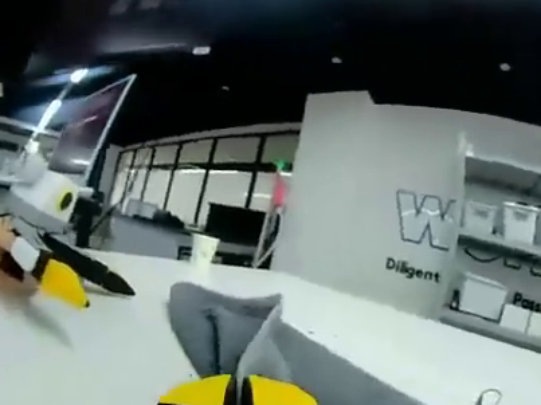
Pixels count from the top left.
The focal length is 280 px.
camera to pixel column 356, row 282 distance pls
approx. 2.54 meters
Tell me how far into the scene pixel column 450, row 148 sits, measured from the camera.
approx. 2.35 meters
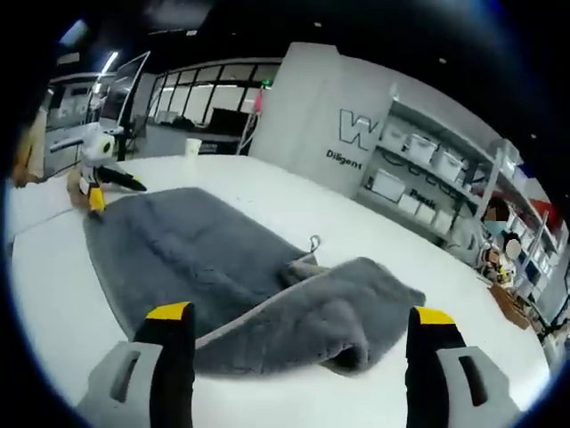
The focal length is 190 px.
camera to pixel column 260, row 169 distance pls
approx. 0.88 meters
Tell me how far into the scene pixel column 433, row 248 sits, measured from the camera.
approx. 0.74 meters
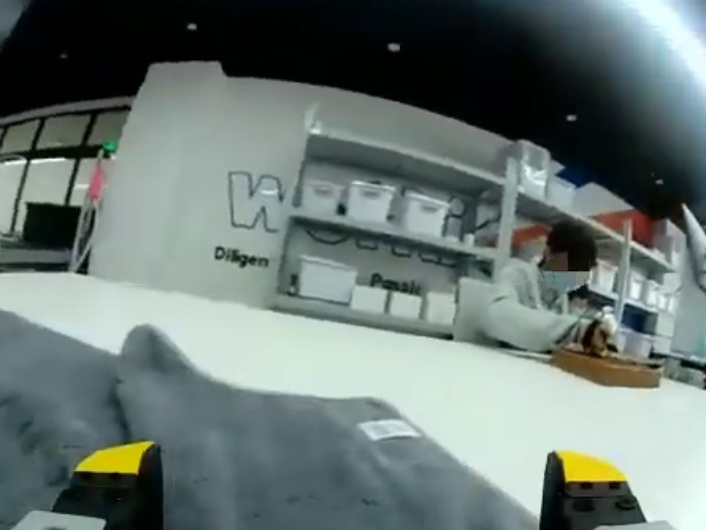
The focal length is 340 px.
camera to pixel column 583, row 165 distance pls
approx. 3.03 meters
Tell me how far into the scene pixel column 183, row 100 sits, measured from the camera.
approx. 2.47 meters
